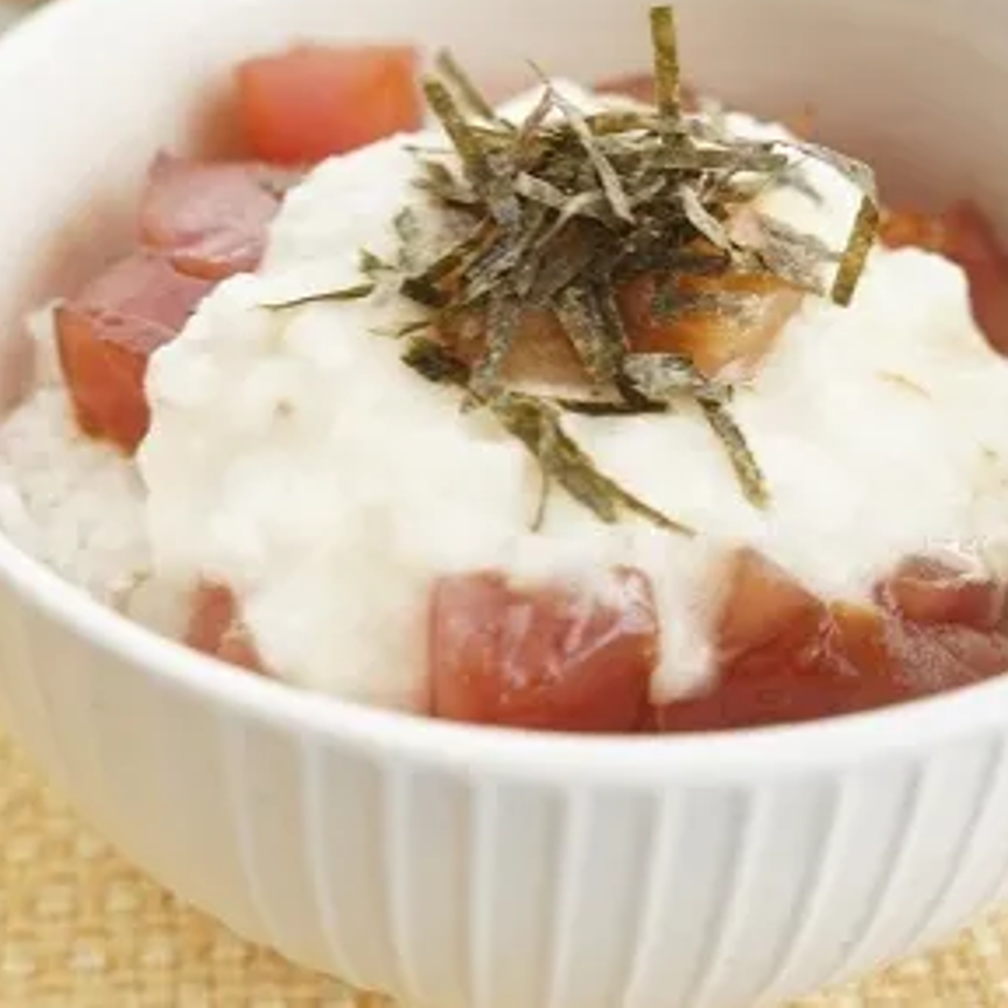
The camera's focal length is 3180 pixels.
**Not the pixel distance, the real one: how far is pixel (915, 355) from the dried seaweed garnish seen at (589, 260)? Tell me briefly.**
Approximately 1.3 in.

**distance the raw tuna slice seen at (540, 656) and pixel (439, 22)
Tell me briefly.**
Best guess: 4.2 in.

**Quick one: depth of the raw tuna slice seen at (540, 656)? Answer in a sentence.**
The depth is 10.5 in.

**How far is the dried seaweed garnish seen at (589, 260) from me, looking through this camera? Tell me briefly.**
About 11.5 in.

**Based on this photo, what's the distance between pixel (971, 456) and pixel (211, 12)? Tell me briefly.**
Around 3.9 in, point to point.

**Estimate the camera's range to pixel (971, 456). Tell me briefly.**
11.4 in, roughly.

